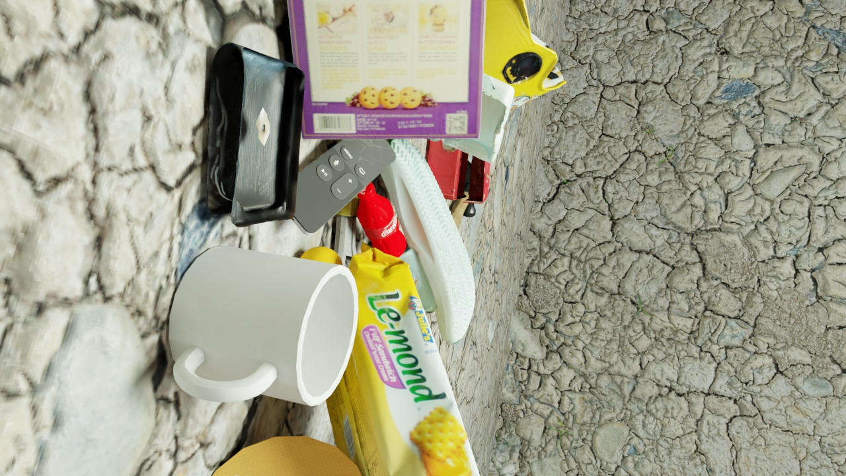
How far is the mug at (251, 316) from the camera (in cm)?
39.1
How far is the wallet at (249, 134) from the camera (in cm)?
41.7
